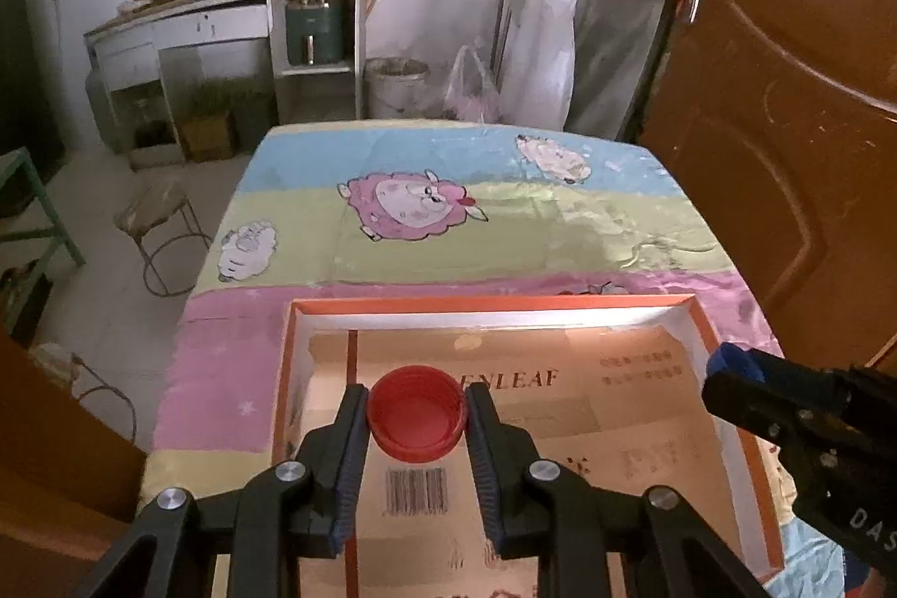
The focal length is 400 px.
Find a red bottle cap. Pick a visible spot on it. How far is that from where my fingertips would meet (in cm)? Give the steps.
Where the fingertips would meet: at (418, 395), depth ≈ 13.1 cm
Red bottle cap: at (415, 411), depth ≈ 12.2 cm
Forward = object depth − fingertip depth = 12.2 − 13.1 = -0.9 cm
Right of the fingertips ≈ -0.1 cm
Down from the fingertips ≈ 0.3 cm
Total distance = √(forward² + right² + down²) = √((-0.9)² + (-0.1)² + 0.3²) = 1.0 cm
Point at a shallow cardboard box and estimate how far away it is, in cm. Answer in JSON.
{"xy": [492, 303], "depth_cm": 25.2}
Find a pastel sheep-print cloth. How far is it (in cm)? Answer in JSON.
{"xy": [463, 208], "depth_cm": 36.0}
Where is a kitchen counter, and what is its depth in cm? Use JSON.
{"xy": [229, 7], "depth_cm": 105.3}
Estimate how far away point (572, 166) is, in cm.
43.1
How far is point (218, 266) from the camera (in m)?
0.296
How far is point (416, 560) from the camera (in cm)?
17.1
